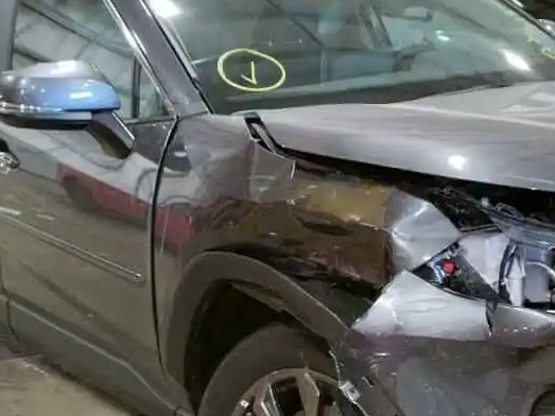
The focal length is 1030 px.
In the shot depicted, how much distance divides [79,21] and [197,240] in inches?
37.4

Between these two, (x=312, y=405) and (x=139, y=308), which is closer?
(x=312, y=405)

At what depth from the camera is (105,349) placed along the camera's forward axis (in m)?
3.02

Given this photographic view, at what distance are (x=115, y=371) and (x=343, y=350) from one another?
1.22 metres

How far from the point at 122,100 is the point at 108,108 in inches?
7.4

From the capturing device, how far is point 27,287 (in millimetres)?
3367

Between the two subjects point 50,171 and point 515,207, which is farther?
point 50,171

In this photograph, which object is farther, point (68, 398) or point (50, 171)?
point (68, 398)

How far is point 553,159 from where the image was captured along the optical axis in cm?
190

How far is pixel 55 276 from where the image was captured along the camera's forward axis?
10.3ft

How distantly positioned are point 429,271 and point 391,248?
8cm

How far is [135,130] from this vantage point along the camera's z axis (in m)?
2.68

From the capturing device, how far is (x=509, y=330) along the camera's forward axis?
5.86 ft

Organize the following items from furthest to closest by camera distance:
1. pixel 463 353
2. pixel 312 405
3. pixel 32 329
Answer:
pixel 32 329 > pixel 312 405 > pixel 463 353

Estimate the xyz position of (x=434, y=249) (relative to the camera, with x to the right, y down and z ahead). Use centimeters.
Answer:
(29, 8, 188)

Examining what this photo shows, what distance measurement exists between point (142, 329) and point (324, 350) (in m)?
0.76

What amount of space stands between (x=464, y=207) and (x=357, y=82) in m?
0.93

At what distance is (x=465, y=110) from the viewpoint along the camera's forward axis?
238 centimetres

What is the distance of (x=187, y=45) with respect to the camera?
2728mm

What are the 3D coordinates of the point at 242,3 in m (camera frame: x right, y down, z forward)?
(-0.09, -0.56, 2.92)

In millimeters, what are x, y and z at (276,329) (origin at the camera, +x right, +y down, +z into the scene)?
(-1, 271, 2303)

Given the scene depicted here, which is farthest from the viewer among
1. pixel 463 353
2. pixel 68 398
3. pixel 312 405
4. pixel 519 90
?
pixel 68 398

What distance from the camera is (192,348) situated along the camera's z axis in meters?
2.56
